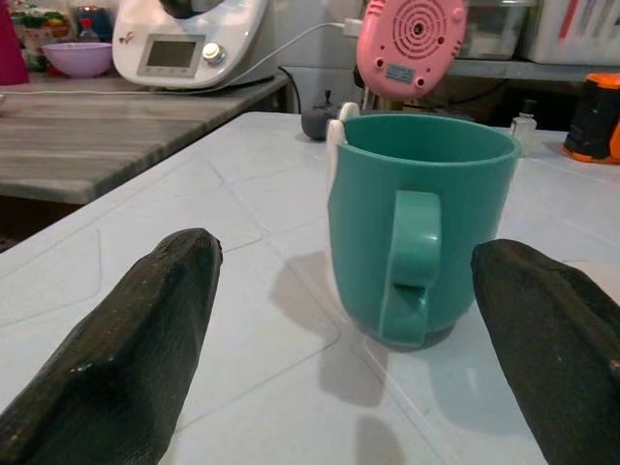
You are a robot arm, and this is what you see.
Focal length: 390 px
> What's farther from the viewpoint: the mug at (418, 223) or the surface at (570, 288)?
The mug at (418, 223).
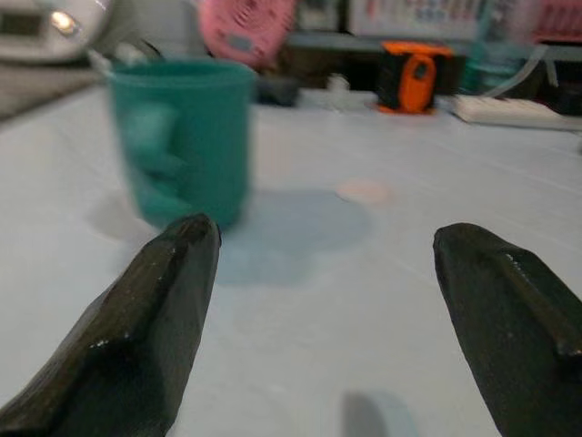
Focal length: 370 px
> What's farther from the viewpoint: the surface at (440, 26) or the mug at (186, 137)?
The surface at (440, 26).
